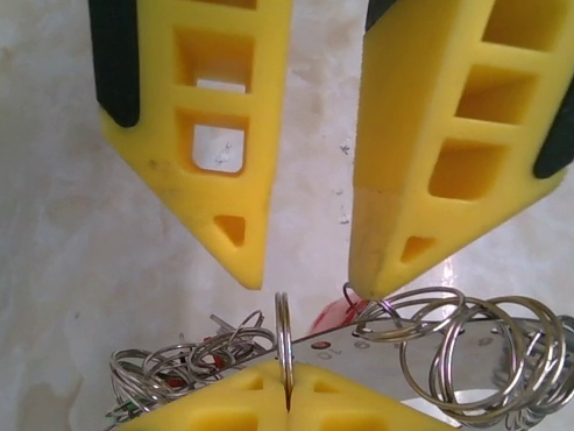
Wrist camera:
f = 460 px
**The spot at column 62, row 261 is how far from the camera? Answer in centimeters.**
23.5 centimeters.

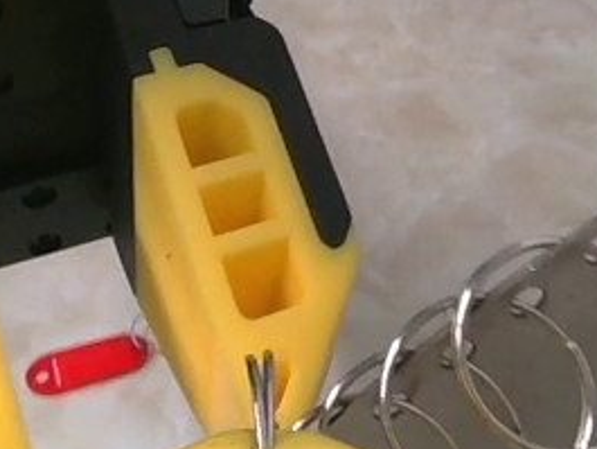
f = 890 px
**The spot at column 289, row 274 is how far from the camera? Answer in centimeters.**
13.0 centimeters.

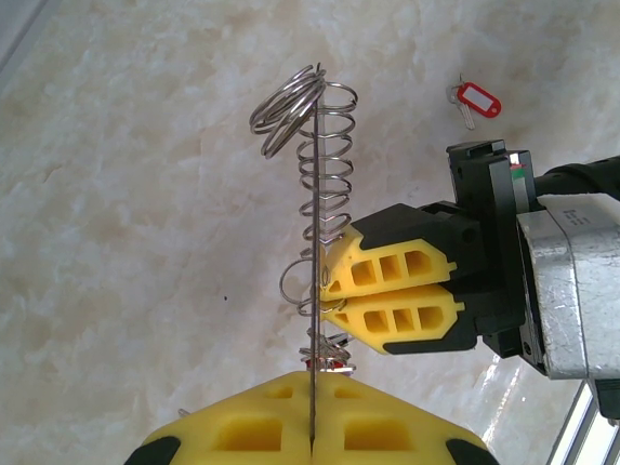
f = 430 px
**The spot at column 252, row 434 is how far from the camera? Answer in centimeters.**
7.3 centimeters.

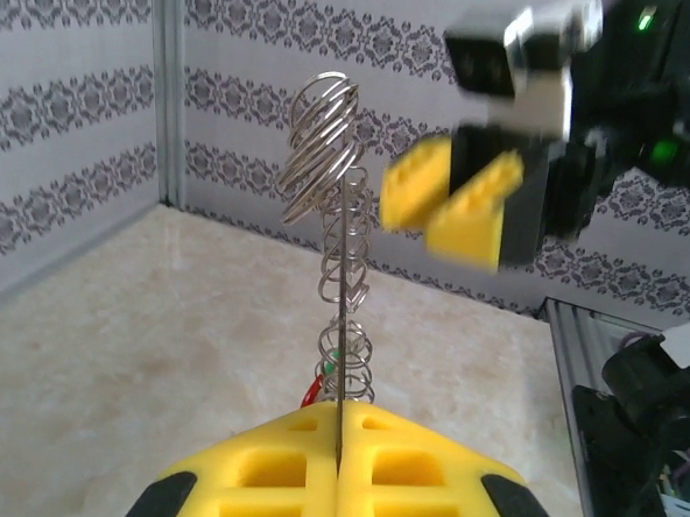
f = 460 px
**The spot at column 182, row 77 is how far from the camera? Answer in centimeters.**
79.5 centimeters.

